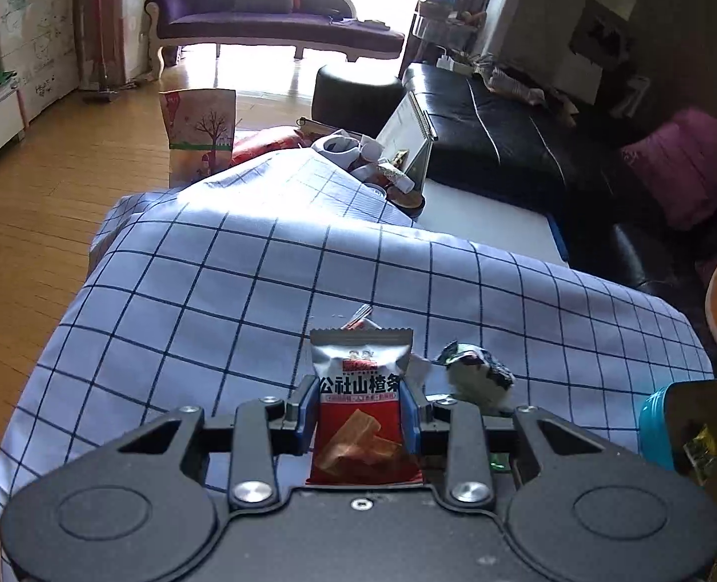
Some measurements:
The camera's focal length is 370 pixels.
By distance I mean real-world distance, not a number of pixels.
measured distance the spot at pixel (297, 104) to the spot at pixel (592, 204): 58.7 inches
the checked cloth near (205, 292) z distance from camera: 9.4 inches
